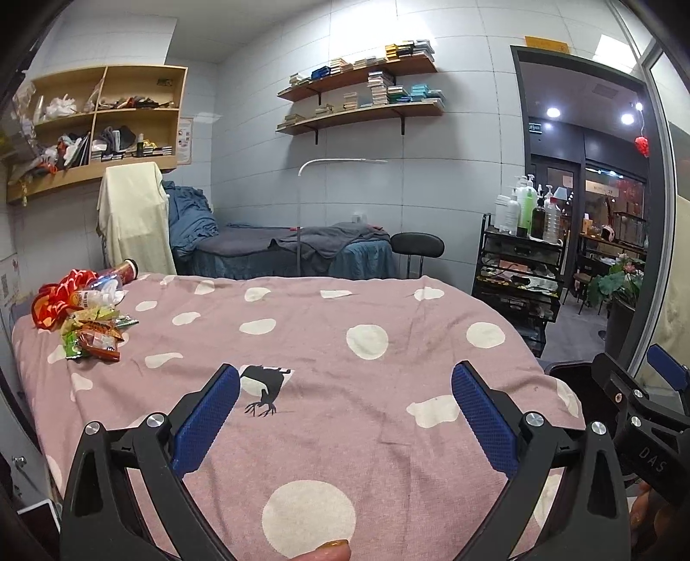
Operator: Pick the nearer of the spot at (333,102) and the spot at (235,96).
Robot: spot at (333,102)
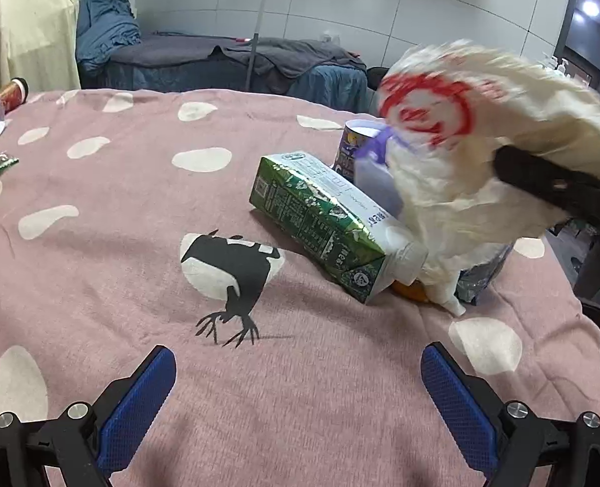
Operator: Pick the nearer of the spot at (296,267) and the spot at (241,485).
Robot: spot at (241,485)
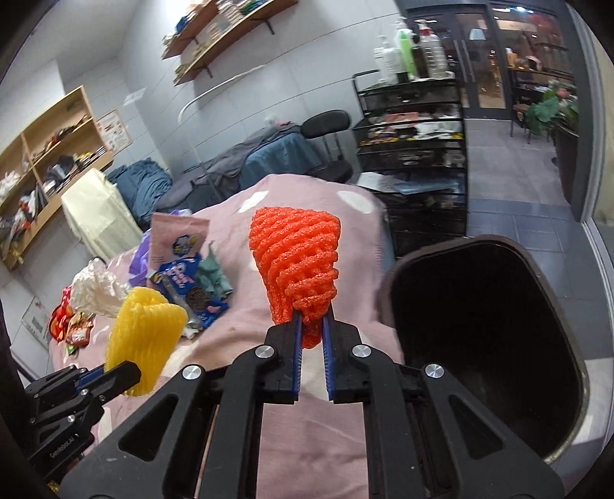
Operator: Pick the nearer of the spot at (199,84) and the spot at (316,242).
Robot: spot at (316,242)
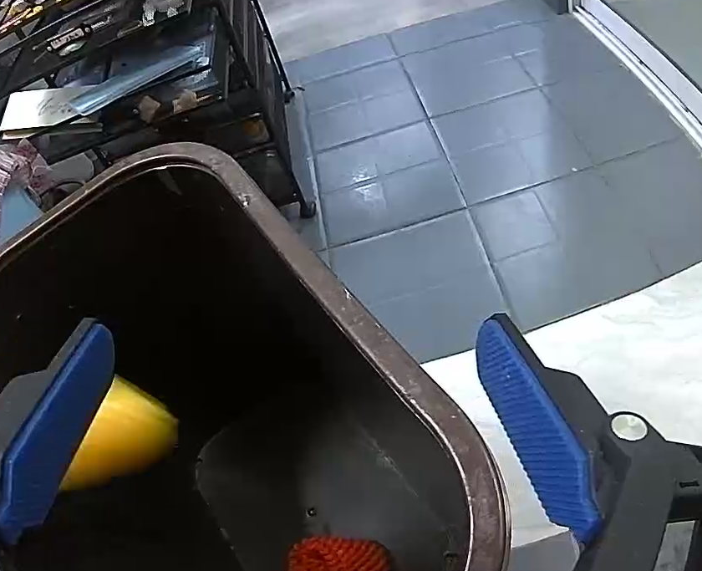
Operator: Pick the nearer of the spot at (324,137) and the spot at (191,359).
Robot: spot at (191,359)
